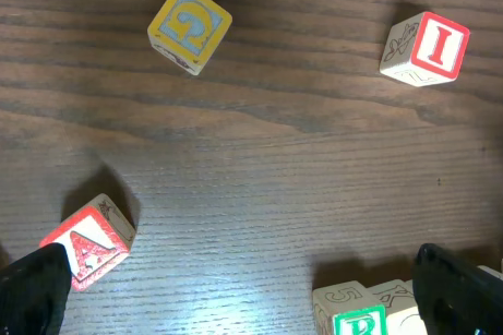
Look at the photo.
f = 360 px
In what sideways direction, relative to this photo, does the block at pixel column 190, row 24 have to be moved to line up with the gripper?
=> right
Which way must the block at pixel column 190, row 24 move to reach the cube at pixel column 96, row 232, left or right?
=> left
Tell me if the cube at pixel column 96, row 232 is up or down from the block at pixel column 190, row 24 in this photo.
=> down
